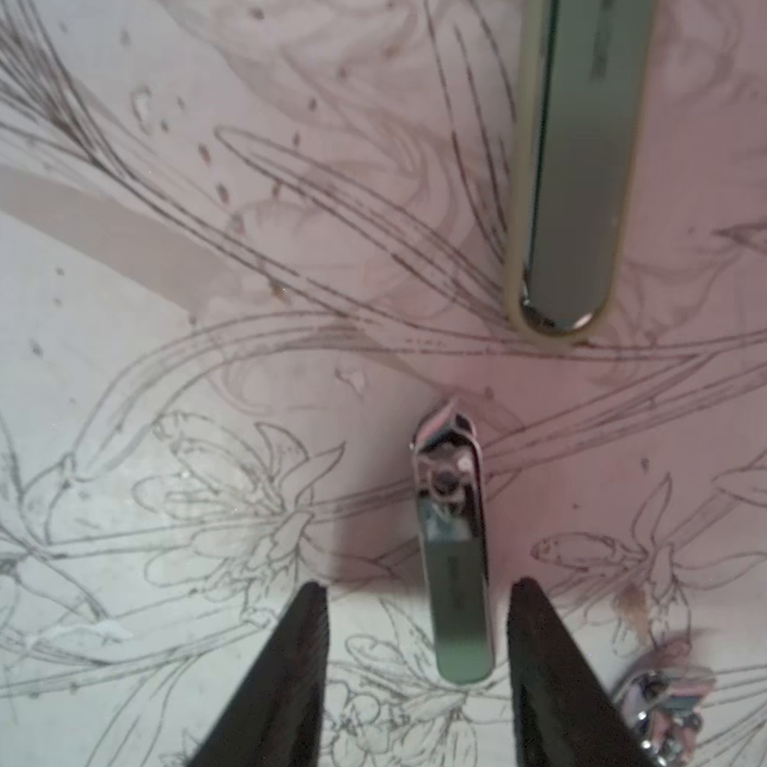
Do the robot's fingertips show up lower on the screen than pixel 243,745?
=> No.
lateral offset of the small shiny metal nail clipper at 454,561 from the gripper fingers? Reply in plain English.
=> Probably 0.6 centimetres right.
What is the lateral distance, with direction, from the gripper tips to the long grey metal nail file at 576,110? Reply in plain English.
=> Close to 2.3 centimetres right.
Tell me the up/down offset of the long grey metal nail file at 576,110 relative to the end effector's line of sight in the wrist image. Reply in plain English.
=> 8.0 centimetres up in the wrist view.
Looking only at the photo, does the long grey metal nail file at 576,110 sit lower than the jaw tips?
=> No.
